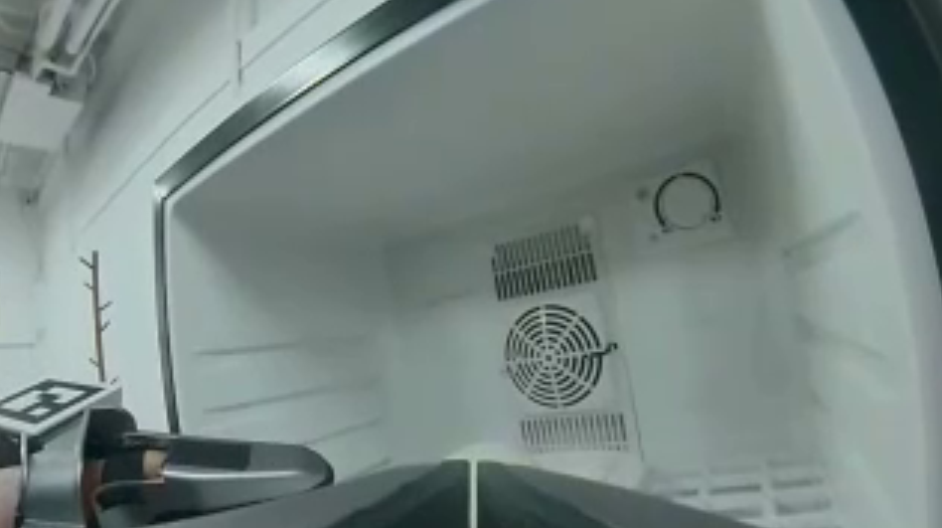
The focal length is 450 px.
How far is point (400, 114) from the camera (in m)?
0.218
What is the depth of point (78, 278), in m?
2.396
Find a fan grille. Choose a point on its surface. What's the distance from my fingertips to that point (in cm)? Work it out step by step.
Where the fingertips would meet: at (448, 450), depth ≈ 10.7 cm
Fan grille: at (555, 356), depth ≈ 33.4 cm
Ahead = object depth - fingertip depth = 33.4 - 10.7 = 22.7 cm
Right of the fingertips ≈ 6.8 cm
Down from the fingertips ≈ 3.6 cm
Straight-line distance = √(ahead² + right² + down²) = √(22.7² + 6.8² + 3.6²) = 24.0 cm
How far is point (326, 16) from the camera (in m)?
1.275
